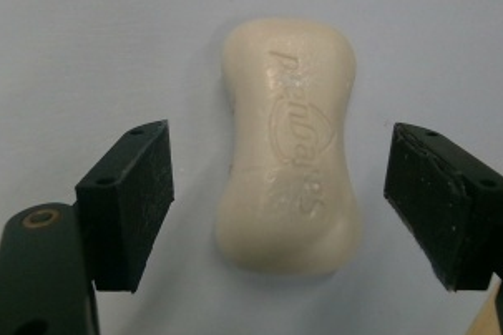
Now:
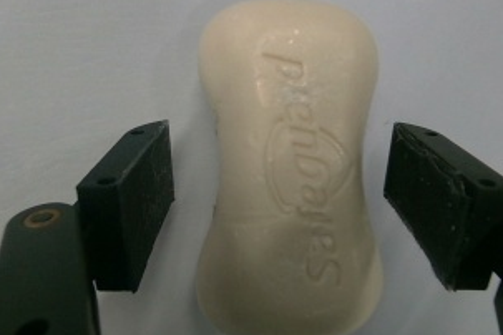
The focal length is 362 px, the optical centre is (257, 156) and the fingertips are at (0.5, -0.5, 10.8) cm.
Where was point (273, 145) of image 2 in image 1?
[276, 115]
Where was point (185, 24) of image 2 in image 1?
[210, 37]
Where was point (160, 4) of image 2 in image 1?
[191, 23]
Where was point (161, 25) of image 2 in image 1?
[192, 38]
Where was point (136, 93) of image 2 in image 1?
[171, 89]
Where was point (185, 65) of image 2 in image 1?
[209, 68]
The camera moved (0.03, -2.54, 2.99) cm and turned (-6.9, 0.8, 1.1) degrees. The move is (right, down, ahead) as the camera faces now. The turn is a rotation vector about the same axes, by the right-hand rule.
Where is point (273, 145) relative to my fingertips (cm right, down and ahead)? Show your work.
Match in image 1: (276, 115)
Lens distortion: small
With the camera's turn undone = (276, 115) rotated by (6.9, -0.8, -1.1) degrees = (270, 70)
Shift in y = 70 − 145 = -75 px
Pixels from centre = 70 − 156 = -86 px
Depth = (focal length × move down − pixels from centre × move ahead) ÷ shift = (362 × (-2.54) − (-86) × 2.99) ÷ (-75) = (-919.48 − (-257.14)) ÷ (-75) = -662.34 ÷ (-75) = 8.8 cm
Right of the camera = (x − centre x) × depth ÷ focal length = (273 − 257) × 8.8 ÷ 362 = 0.4 cm
Down from the camera = (y − centre y) × depth ÷ focal length = (145 − 156) × 8.8 ÷ 362 = -0.3 cm
Offset = (right, down, depth) − fingertips = (0.4, -0.3, 8.8) − (0.5, -0.5, 10.8) = (-0.1, 0.2, -2.0) cm
If I closed now, would that point be between the fingertips? yes
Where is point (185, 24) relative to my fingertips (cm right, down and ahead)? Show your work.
Match in image 1: (210, 37)
Lens distortion: small
With the camera's turn undone = (210, 37) rotated by (6.9, -0.8, -1.1) degrees = (200, -13)
Shift in y = -13 − 24 = -37 px
Pixels from centre = -13 − 156 = -169 px
Depth = (focal length × move down − pixels from centre × move ahead) ÷ shift = (362 × (-2.54) − (-169) × 2.99) ÷ (-37) = (-919.48 − (-505.31)) ÷ (-37) = -414.17 ÷ (-37) = 11.2 cm
Right of the camera = (x − centre x) × depth ÷ focal length = (185 − 257) × 11.2 ÷ 362 = -2.2 cm
Down from the camera = (y − centre y) × depth ÷ focal length = (24 − 156) × 11.2 ÷ 362 = -4.1 cm
Offset = (right, down, depth) − fingertips = (-2.2, -4.1, 11.2) − (0.5, -0.5, 10.8) = (-2.7, -3.6, 0.4) cm
If I closed now, would that point be between the fingertips? no
